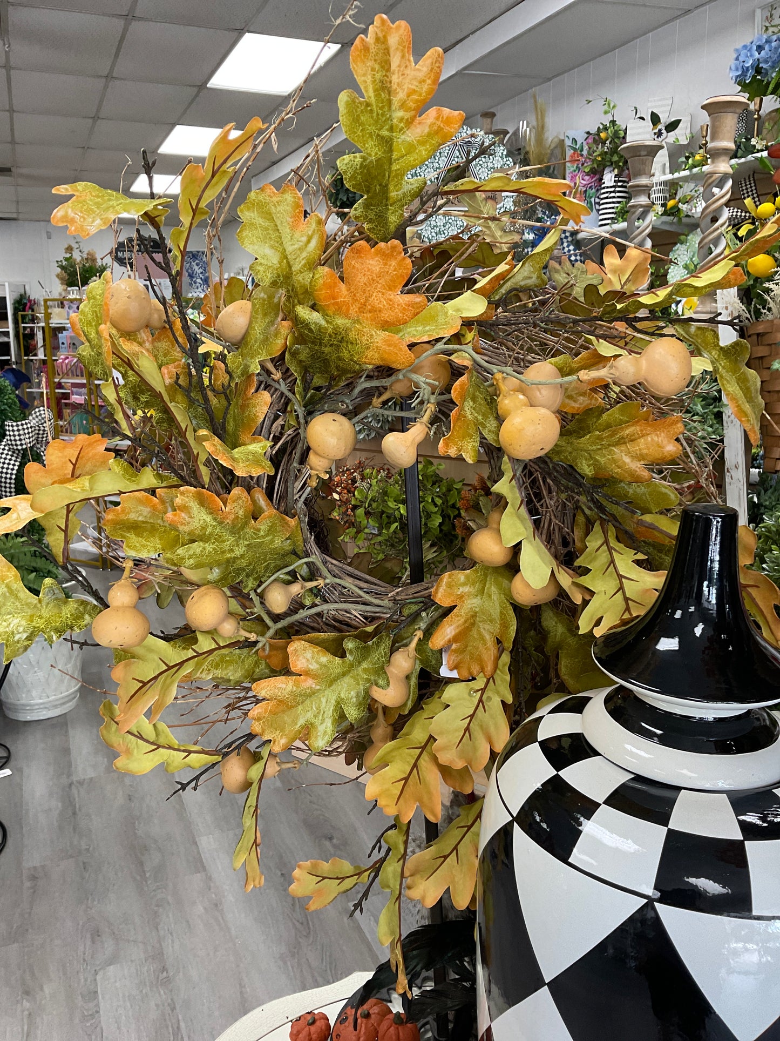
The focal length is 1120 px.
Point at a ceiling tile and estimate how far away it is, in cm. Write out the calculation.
Location: (171, 53)
Opposite edges: (119, 56), (230, 48)
Size in pixels = sqrt((230 - 119)^2 + (56 - 48)^2) = 111 px
Physical size ≈ 48.5 cm
Distance from the camera = focal length * physical size / size in pixels = 1120 * 48.5 / 111 = 489.4 cm
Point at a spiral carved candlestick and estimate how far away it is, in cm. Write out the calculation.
Location: (718, 174)
Opposite edges: (709, 259), (726, 95)
Size in pixels = sqrt((726 - 709)^2 + (259 - 95)^2) = 165 px
Physical size ≈ 36.0 cm
Distance from the camera = focal length * physical size / size in pixels = 1120 * 36.0 / 165 = 244.4 cm
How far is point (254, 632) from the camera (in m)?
1.41
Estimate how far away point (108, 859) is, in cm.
304.3
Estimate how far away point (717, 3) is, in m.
4.14
